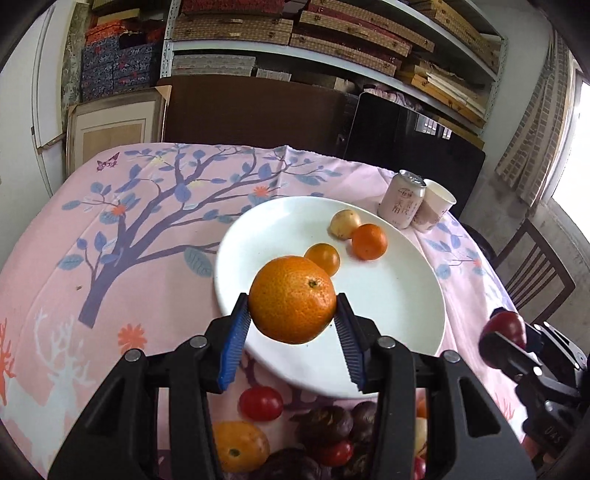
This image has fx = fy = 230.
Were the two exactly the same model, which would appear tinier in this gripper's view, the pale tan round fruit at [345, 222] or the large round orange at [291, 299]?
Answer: the pale tan round fruit
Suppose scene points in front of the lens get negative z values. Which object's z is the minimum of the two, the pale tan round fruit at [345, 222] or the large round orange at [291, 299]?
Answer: the pale tan round fruit
